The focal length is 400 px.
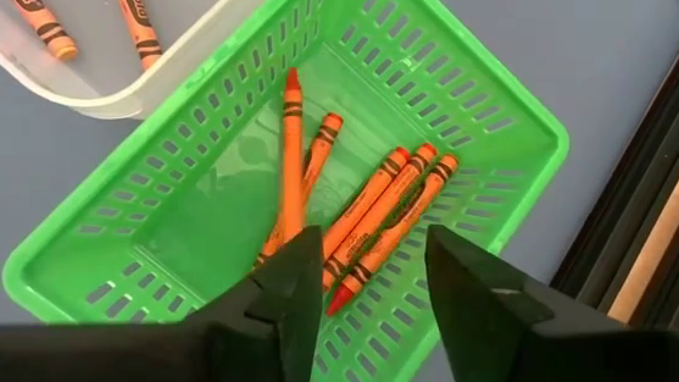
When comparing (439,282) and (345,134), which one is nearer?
(439,282)

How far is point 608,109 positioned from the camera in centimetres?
21.7

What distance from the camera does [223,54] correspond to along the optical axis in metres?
0.118

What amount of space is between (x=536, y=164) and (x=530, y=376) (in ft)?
0.353

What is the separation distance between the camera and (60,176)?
157 millimetres

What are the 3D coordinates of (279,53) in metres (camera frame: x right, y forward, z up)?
(-0.023, 0.149, 0.052)

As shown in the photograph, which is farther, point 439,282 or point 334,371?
point 334,371

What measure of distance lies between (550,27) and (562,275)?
132 mm

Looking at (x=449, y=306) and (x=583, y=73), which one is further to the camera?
(x=583, y=73)

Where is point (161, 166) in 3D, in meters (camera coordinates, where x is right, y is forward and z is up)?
(-0.060, 0.134, 0.008)

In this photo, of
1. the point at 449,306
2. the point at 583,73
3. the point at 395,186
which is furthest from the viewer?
the point at 583,73

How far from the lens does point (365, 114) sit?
186 mm

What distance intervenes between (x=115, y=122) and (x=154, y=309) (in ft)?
0.254

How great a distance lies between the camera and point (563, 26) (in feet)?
0.694

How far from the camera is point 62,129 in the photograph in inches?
6.19

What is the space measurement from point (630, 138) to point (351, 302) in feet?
0.597

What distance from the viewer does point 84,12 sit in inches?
6.30

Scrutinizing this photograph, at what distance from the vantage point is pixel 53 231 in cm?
10.8

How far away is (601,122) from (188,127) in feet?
0.701

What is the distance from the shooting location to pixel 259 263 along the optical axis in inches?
6.72

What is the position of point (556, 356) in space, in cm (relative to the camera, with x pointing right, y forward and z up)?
(3.0, 5.4, -2.3)

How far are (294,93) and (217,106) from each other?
0.139 feet

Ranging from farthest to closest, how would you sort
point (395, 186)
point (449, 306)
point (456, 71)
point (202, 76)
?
point (395, 186)
point (456, 71)
point (202, 76)
point (449, 306)
